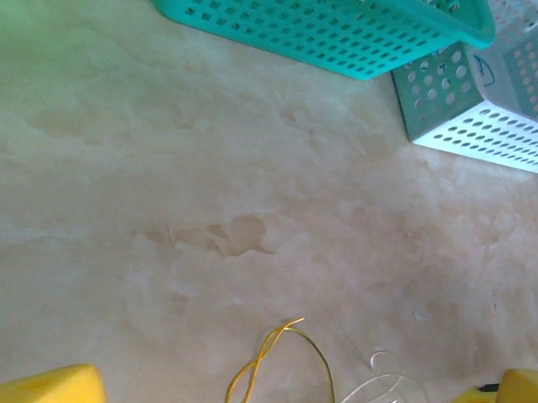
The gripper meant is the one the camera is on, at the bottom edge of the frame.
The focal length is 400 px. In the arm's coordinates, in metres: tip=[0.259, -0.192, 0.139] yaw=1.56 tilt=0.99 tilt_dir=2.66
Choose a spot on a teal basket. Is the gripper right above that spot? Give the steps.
Teal basket: at (358, 39)
Where the gripper would land: (149, 393)
Offset right in the image ≈ 0.095 m
Offset up in the image ≈ 0.240 m
Image right, in the arm's axes = (cos(yaw), sin(yaw)) = (cos(1.56), sin(1.56)) = (0.011, 1.000)
Image up, in the arm's axes = (-sin(yaw), cos(yaw)) = (-1.000, 0.011)
Move = offset right * image right + offset up * image up = 0.095 * (0.011, 1.000) + 0.240 * (-1.000, 0.011) = (-0.239, 0.098) m
New position = tip + move = (0.259, -0.192) + (-0.239, 0.098) = (0.020, -0.094) m
Distance to move = sqrt((-0.239)^2 + 0.098^2) = 0.258 m
Lined up (within 0.02 m)? 0.258 >= 0.02, so no
